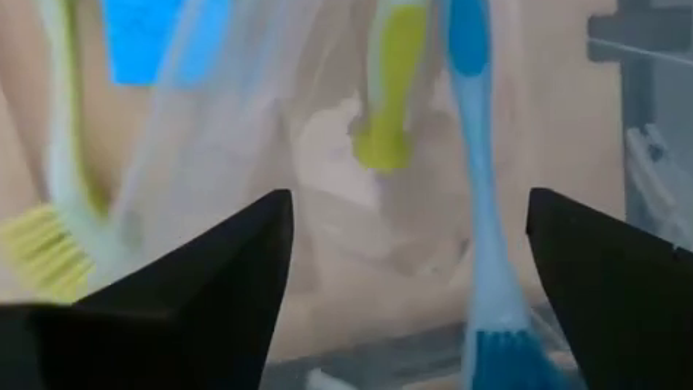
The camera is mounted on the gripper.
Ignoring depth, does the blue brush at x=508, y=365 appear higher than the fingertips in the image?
No.
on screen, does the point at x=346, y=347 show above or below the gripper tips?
Below.
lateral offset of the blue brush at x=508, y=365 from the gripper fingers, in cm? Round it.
4 centimetres to the right.
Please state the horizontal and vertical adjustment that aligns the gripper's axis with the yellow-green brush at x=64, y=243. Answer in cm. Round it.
16 centimetres to the left; 8 centimetres down.
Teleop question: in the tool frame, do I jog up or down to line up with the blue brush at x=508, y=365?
Down.
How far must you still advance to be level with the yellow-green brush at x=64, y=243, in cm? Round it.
10 centimetres.
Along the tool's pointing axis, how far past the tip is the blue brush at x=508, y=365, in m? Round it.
0.04 metres.
